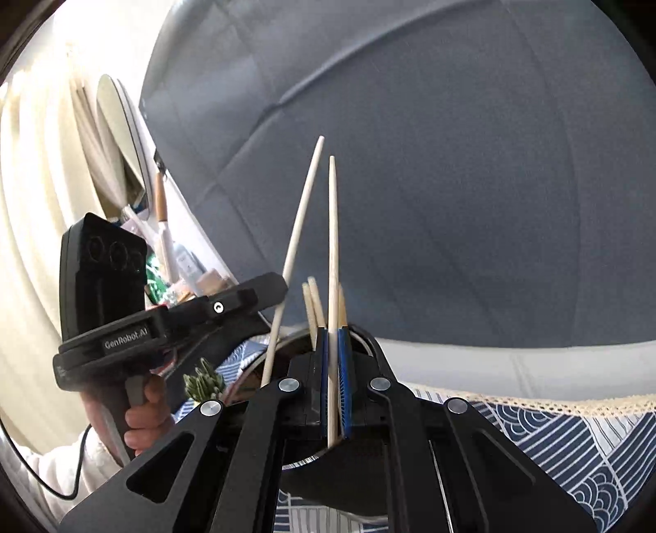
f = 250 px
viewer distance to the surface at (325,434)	7 cm
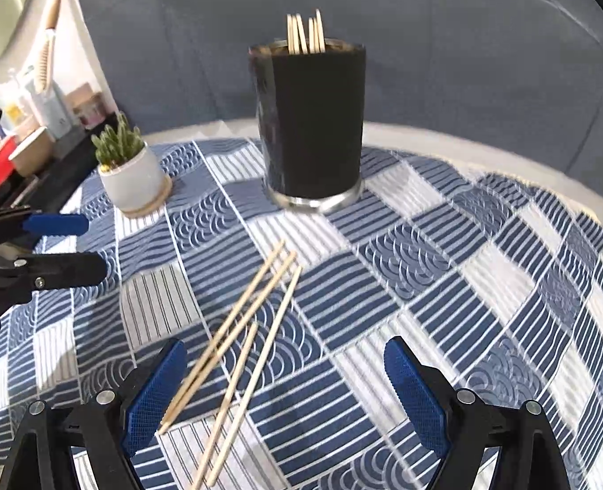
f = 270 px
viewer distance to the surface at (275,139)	24 cm
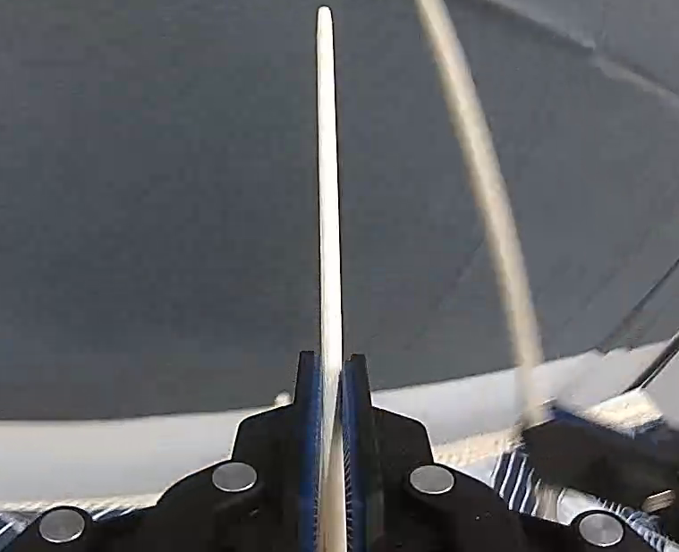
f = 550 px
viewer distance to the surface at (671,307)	65 cm
